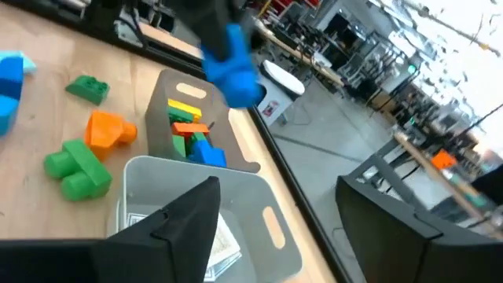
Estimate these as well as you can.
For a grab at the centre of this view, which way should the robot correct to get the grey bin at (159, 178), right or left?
left
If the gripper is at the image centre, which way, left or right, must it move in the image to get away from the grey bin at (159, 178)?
right
